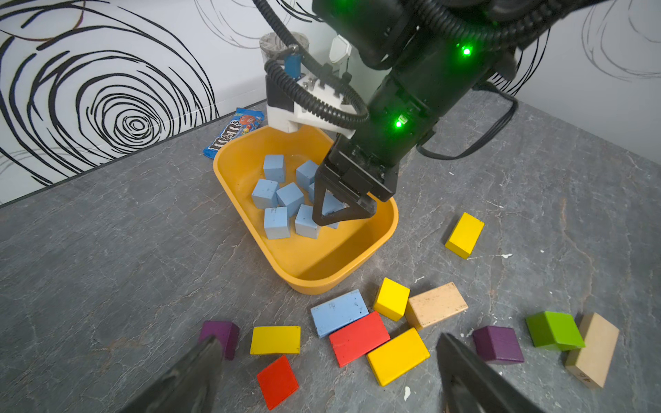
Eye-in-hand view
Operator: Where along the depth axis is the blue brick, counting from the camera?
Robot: 25.5 cm.
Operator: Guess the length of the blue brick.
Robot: Best guess, 6.0 cm.
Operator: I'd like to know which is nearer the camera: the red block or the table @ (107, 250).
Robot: The red block is closest.
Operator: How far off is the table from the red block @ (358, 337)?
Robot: Straight line: 33.8 cm.
